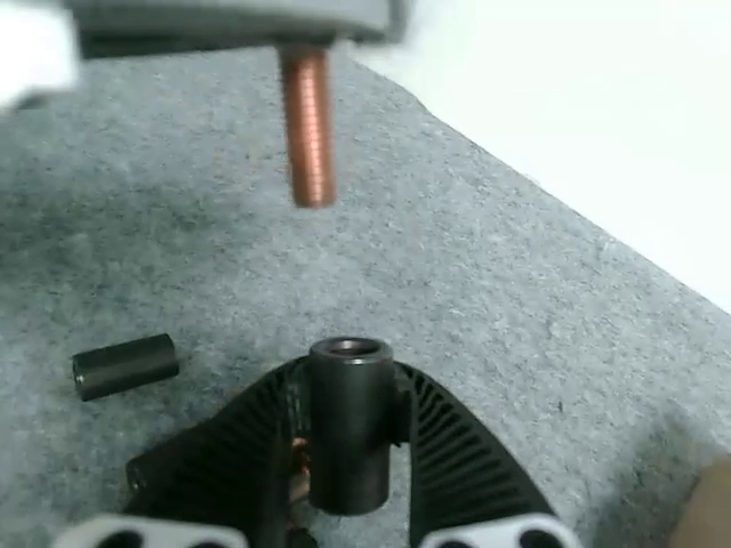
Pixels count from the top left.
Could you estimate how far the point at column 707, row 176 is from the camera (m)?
Roughly 0.367 m.
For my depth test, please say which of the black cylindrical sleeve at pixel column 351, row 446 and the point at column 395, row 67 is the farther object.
The point at column 395, row 67.
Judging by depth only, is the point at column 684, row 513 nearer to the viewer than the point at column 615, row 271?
Yes.
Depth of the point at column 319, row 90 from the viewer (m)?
Roughly 0.100 m.
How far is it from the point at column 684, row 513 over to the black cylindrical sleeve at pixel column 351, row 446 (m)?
Roughly 0.197 m.
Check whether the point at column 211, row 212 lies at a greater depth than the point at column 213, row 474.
Yes.
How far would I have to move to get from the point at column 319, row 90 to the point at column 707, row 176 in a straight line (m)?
Roughly 0.364 m.
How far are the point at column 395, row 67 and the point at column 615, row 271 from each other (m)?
Roughly 0.275 m.
